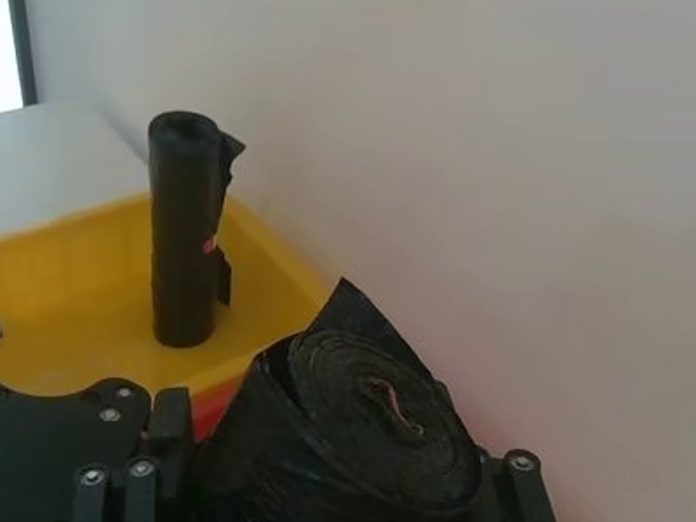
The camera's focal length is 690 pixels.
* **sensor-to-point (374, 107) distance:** 391 millimetres
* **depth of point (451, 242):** 377 millimetres
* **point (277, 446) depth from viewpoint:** 119 millimetres
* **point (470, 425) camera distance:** 408 millimetres
